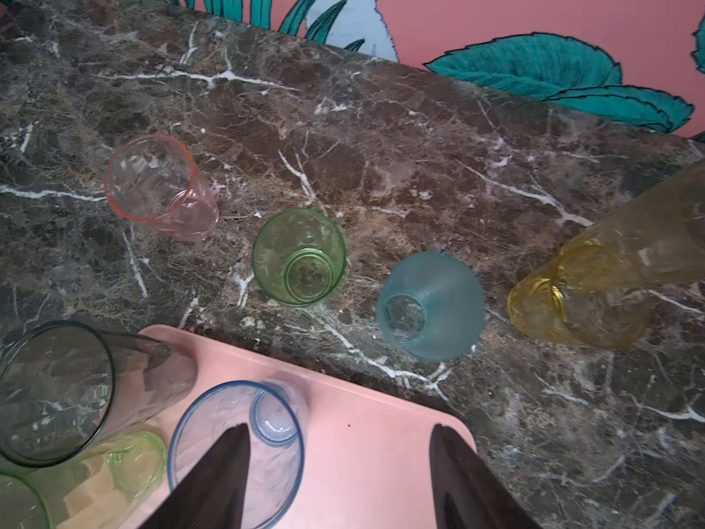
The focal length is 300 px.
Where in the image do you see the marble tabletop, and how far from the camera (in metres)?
[375, 137], 0.394 metres

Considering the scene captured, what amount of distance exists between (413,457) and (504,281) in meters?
0.21

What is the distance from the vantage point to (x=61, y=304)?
32.7 centimetres

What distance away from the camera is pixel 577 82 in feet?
1.32

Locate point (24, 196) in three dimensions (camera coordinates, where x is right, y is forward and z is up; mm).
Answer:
(-416, 355, 81)

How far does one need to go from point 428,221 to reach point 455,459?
0.32 metres

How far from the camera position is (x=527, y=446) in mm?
315

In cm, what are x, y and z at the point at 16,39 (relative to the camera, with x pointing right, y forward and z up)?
(-48.1, 40.9, 30.1)

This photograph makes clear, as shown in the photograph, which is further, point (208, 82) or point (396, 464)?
point (208, 82)

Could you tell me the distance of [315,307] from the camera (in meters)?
0.34

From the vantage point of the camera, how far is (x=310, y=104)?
1.320 feet

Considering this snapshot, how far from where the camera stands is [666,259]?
9.74 inches

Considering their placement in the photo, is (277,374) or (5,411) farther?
(277,374)

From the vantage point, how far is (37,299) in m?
0.33

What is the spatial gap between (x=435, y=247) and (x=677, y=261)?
194 mm

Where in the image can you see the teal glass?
(430, 307)

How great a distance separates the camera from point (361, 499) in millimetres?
293

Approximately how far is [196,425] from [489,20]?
0.48 meters

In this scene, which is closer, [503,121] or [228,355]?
[228,355]
